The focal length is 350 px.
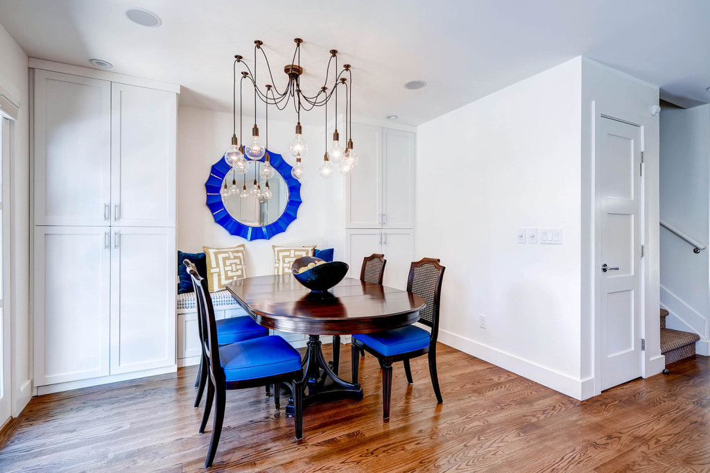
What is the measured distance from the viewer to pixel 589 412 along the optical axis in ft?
7.53

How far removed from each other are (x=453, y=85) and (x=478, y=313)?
2.10m

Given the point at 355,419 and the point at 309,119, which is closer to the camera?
the point at 355,419

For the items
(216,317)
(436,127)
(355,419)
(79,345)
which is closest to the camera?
(355,419)

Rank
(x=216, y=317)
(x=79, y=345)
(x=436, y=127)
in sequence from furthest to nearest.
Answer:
(x=436, y=127) → (x=216, y=317) → (x=79, y=345)

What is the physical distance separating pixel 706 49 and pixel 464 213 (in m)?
2.01

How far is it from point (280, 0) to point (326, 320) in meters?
1.72

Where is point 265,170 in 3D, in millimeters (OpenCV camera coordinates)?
(-758, -563, 2951)

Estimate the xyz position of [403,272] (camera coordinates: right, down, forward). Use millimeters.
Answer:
(586, 428, 4156)

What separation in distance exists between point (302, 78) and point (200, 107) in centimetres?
137

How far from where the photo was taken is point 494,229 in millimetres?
3168

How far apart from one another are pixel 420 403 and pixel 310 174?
2.81 metres

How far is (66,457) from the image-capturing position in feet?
5.95

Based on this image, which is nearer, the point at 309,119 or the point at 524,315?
the point at 524,315

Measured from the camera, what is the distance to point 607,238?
8.70 ft

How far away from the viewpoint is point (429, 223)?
400 centimetres

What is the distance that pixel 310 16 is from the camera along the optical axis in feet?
6.63

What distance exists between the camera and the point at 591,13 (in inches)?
78.4

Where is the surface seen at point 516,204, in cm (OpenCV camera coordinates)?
(138, -28, 296)

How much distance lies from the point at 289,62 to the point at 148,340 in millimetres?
2500

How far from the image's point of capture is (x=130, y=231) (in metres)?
2.82

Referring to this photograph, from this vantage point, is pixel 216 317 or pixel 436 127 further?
pixel 436 127

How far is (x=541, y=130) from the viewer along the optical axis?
108 inches
